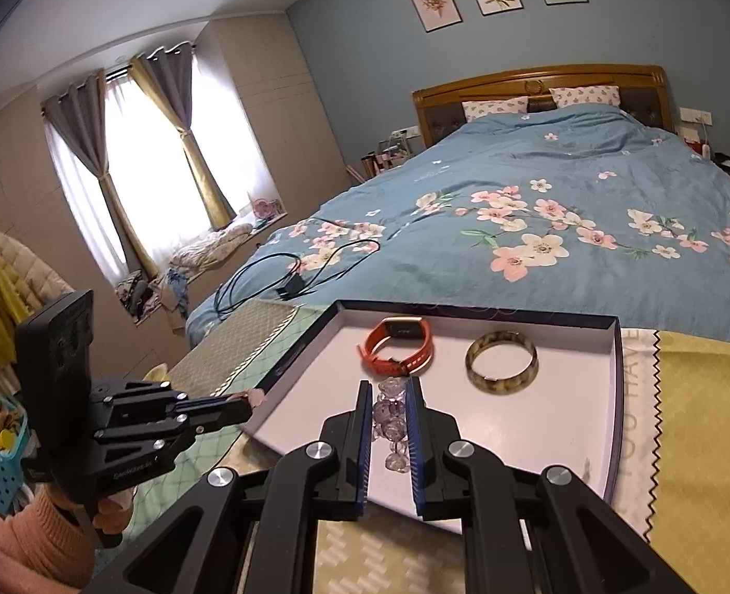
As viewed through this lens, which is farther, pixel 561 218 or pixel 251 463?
pixel 561 218

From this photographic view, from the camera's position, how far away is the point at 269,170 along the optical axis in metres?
2.323

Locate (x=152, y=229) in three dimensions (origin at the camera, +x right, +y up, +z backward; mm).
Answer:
(-1629, 526, -2015)

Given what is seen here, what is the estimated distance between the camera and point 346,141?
2.735 meters

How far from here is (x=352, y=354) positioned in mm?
329

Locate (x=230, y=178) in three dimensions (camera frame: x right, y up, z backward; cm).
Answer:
(-115.4, 101.0, -241.6)

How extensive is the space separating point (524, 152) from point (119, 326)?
7.635 ft

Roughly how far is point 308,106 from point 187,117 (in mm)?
1075

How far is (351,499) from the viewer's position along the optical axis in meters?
0.061

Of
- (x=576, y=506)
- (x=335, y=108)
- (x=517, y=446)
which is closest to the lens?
(x=576, y=506)

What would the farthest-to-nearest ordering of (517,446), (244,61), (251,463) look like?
(244,61) > (251,463) > (517,446)

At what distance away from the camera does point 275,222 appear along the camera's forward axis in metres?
2.440

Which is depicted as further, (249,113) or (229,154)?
(229,154)

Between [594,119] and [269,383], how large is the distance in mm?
1820

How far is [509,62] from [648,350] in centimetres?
220.0

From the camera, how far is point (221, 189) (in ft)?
7.794

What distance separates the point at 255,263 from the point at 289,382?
783mm

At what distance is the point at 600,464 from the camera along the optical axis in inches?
5.52

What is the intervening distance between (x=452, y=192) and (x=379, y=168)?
68.23 inches

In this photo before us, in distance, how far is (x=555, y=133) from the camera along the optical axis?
4.085 feet

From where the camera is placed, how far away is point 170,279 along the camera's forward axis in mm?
1876

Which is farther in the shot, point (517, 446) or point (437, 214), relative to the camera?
point (437, 214)

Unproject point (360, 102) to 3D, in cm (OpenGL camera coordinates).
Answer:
(-6.8, 167.4, -238.6)
